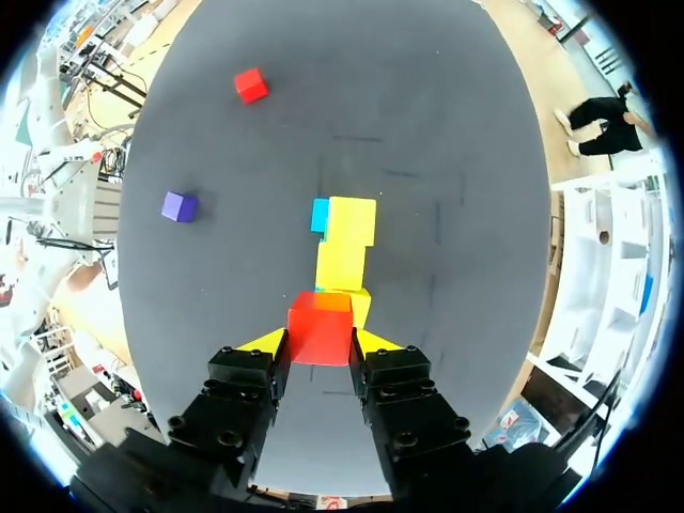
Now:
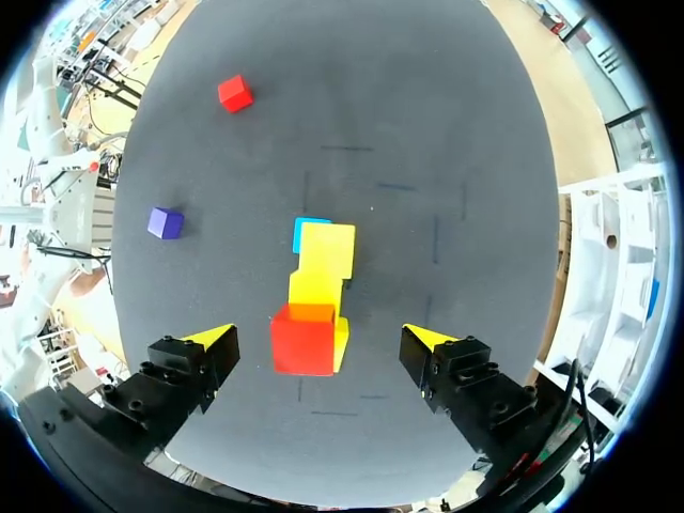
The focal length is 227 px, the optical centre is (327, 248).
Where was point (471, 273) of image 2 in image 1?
[470, 254]
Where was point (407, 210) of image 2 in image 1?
[412, 195]
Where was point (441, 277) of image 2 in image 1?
[443, 257]
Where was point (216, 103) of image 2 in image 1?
[232, 93]
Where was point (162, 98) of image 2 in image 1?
[174, 87]
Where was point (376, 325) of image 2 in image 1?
[384, 301]
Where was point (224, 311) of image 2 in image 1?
[238, 292]
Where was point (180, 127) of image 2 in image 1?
[192, 116]
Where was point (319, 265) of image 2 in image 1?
[343, 236]
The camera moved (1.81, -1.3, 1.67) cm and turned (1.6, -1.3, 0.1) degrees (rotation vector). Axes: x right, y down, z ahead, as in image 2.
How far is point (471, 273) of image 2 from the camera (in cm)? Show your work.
Same point in image 1: (470, 254)
Lens distortion: too large to triangulate
Depth ≈ 20.1 cm
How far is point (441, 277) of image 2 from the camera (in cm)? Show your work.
Same point in image 1: (443, 257)
Lens distortion: too large to triangulate
Depth ≈ 20.5 cm
